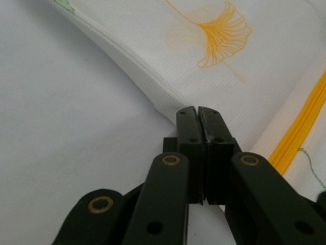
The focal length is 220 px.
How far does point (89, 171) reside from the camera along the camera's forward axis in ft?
0.342

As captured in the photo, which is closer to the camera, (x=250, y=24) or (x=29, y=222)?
(x=29, y=222)

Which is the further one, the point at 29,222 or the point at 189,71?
the point at 189,71

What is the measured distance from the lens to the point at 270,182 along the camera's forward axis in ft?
0.198

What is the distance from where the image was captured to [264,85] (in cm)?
13.7

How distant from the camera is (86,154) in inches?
4.17

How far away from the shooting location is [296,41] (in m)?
0.151

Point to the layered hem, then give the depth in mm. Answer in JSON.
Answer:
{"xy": [162, 100], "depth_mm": 104}

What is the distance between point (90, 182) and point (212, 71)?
0.090m

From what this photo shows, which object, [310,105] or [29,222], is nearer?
[29,222]

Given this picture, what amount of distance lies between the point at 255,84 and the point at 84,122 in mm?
102

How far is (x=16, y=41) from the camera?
4.43 inches

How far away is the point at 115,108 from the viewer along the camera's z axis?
115 millimetres

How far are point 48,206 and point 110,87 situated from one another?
0.061 metres

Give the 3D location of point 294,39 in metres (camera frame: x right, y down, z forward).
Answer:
(0.092, -0.059, 0.151)

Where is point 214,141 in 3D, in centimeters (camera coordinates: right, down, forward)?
(1.9, 0.7, 7.9)

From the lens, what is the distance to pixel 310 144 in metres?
0.132

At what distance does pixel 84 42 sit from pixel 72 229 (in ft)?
0.309
